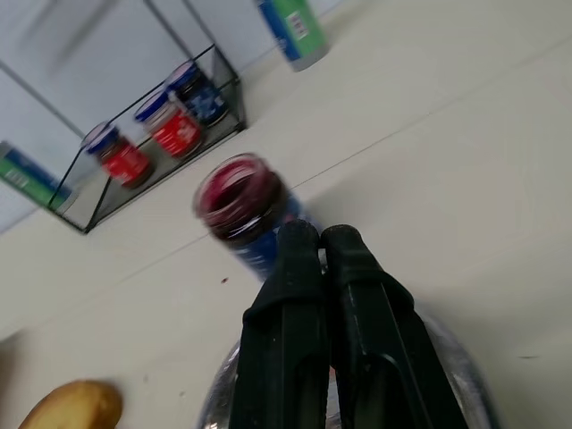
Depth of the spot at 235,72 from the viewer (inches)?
About 22.6 in.

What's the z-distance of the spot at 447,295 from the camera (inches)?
The camera is 7.1 in from the spot at 447,295.

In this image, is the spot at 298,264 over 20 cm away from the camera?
no

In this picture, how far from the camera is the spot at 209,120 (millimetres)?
About 505 mm from the camera.

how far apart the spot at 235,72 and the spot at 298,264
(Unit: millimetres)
Looks like 561 mm.

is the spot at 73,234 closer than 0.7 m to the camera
yes

